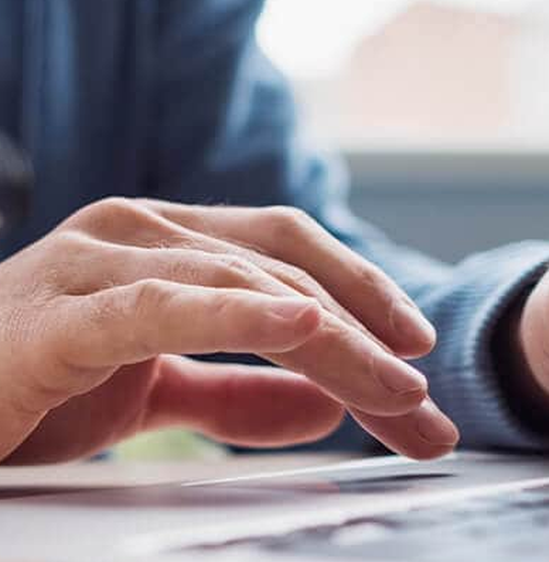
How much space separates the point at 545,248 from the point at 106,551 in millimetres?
399

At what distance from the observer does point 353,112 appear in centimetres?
133

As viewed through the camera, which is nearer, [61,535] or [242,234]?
[61,535]

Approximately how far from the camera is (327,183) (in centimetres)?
89

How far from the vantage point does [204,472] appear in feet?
1.59

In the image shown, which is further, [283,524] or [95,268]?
[95,268]

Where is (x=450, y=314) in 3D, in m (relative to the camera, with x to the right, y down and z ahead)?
(0.09, 0.02, 0.62)

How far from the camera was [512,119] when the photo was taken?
133 centimetres

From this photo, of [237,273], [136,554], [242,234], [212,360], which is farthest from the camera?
[212,360]

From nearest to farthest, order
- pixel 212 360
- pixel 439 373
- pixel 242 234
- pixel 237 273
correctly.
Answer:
pixel 237 273, pixel 242 234, pixel 439 373, pixel 212 360

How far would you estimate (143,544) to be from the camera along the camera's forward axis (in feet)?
0.83

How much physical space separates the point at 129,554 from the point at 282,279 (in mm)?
231

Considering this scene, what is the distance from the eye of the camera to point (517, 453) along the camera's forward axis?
0.54m

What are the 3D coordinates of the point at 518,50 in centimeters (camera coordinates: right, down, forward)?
(29, -28, 138)

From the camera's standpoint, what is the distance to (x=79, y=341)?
0.39 m

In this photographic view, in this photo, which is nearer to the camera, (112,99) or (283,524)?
(283,524)

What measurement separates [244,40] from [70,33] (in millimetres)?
135

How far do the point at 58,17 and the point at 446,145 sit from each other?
0.51 meters

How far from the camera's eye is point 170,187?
35.7 inches

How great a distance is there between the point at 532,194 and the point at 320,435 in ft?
2.43

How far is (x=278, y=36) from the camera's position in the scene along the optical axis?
1257mm

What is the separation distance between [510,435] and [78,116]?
1.53ft

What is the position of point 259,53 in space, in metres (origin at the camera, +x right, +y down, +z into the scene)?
(-0.01, -0.18, 0.94)
